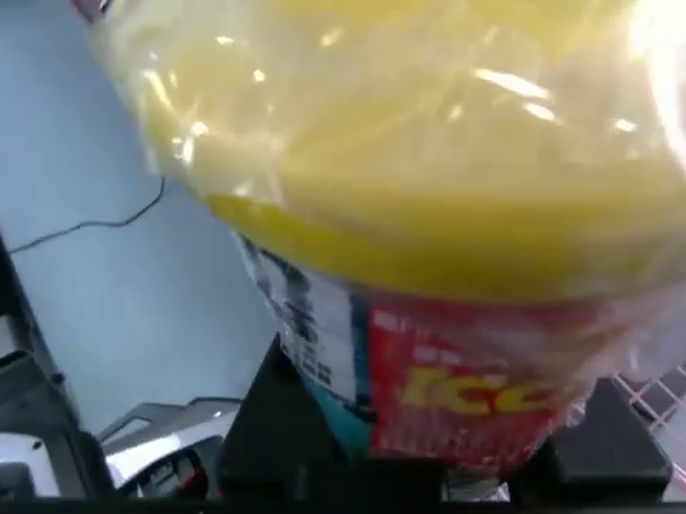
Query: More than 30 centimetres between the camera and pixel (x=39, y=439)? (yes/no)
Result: yes
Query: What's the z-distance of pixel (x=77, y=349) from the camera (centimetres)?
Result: about 125.8 centimetres
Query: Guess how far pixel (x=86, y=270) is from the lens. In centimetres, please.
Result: about 138.9 centimetres
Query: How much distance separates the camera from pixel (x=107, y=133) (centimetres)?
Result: about 163.0 centimetres
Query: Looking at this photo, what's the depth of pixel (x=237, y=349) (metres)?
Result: about 1.138 metres
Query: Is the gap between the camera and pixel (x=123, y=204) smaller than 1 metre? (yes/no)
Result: no
